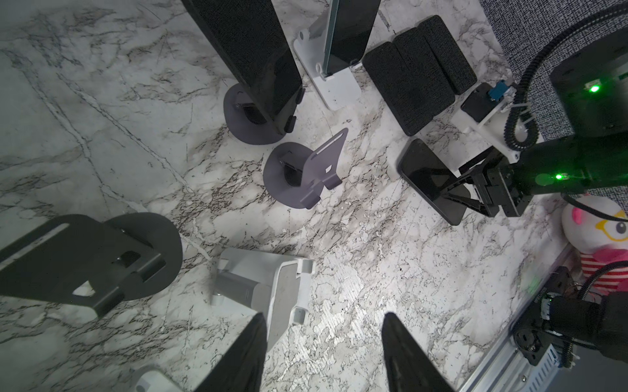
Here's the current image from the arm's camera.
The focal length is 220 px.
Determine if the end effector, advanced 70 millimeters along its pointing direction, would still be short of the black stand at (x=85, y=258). Nope.
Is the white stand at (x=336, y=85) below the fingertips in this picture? Nope.
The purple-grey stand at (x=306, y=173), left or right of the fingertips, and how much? Left 14 millimeters.
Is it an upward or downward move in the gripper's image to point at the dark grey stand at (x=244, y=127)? Up.
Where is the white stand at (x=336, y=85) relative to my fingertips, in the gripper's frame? Right 25 millimeters, up 86 millimeters and forward 305 millimeters.
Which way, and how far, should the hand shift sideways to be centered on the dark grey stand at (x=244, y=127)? Left 98 millimeters.
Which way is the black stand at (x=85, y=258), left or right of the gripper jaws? Left.
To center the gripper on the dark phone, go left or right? Left.
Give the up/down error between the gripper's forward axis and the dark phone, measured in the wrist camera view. Up 110 millimeters.
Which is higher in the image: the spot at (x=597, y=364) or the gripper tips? The gripper tips.
